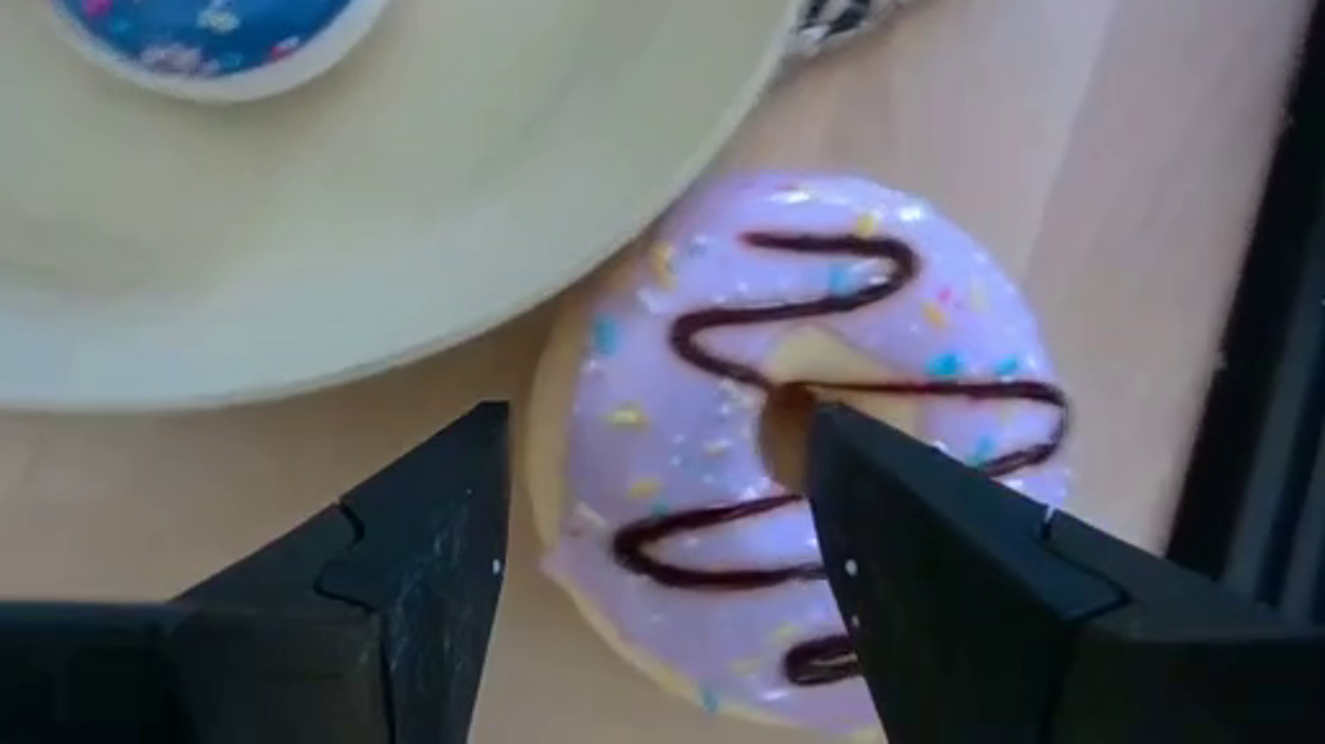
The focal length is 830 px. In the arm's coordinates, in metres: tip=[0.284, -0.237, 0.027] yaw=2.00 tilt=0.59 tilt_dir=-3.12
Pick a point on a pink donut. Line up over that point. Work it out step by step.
Pink donut: at (730, 509)
Spot straight below the gripper: (618, 436)
Error right in the picture ≈ 0.016 m
Error up in the picture ≈ -0.011 m
Picture right, in the arm's axes = (cos(yaw), sin(yaw)) = (cos(2.00), sin(2.00)) = (-0.416, 0.909)
Picture up, in the arm's axes = (-sin(yaw), cos(yaw)) = (-0.909, -0.416)
Move = error right × picture right + error up × picture up = 0.016 × (-0.416, 0.909) + (-0.011) × (-0.909, -0.416) = (0.003, 0.019) m
Goal = tip + move = (0.284, -0.237) + (0.003, 0.019) = (0.287, -0.218) m
Distance to move = √(0.003² + 0.019²) = 0.019 m
Lined up before the move (within 0.02 m)? 0.019 < 0.02, so yes
